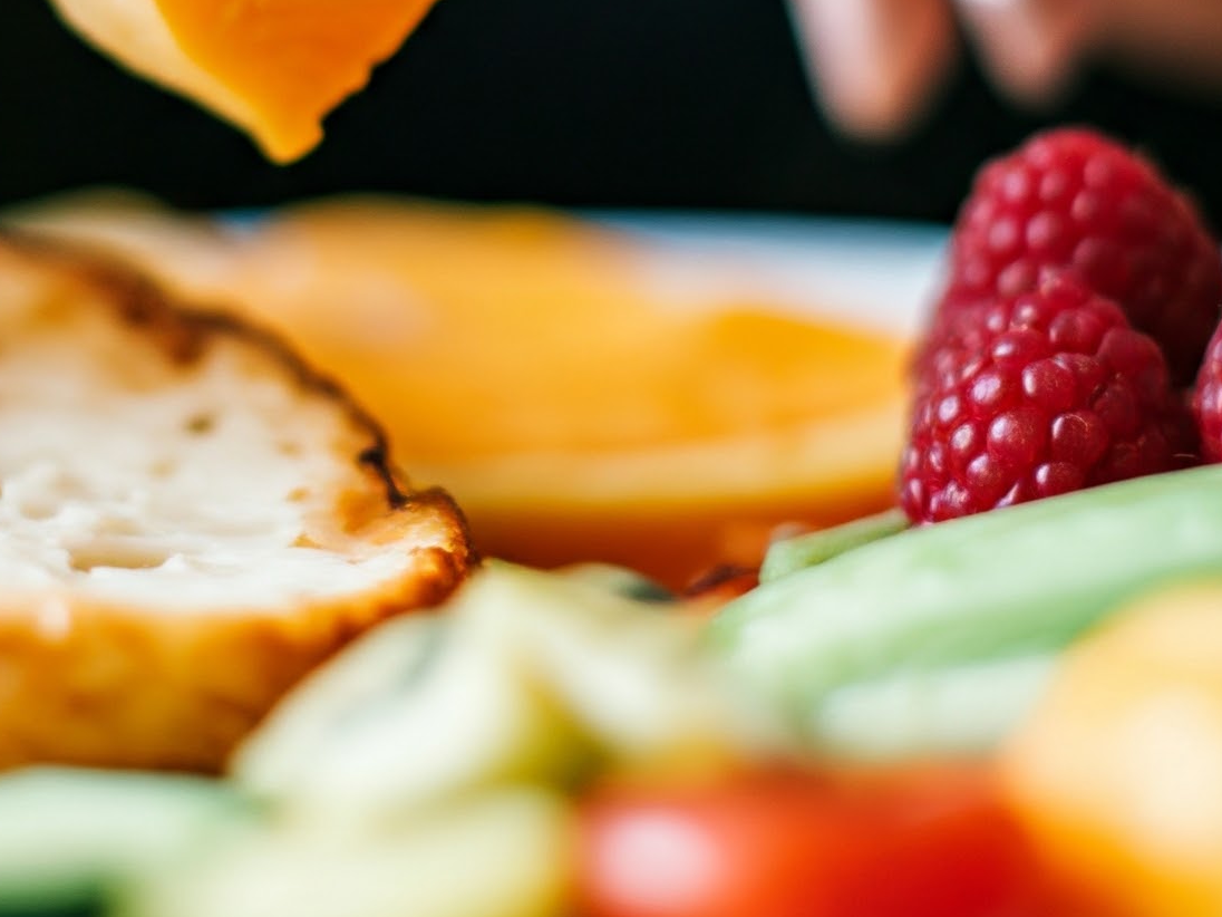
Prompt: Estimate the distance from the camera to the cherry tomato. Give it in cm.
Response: 18.2 cm

